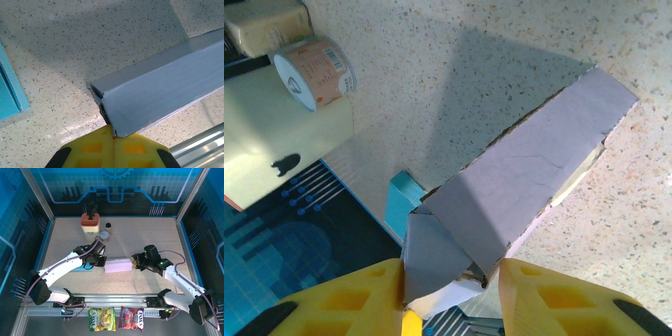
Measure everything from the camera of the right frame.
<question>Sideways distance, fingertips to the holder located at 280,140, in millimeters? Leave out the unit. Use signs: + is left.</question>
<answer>220</answer>
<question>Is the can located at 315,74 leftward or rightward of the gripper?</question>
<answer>left</answer>
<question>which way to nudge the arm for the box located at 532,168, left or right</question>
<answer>right</answer>
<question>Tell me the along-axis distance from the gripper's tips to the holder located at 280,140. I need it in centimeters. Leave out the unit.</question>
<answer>26.2</answer>
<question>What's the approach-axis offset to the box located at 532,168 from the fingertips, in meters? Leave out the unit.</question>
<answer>0.027</answer>
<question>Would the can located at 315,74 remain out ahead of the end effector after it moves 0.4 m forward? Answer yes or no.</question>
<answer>No.</answer>
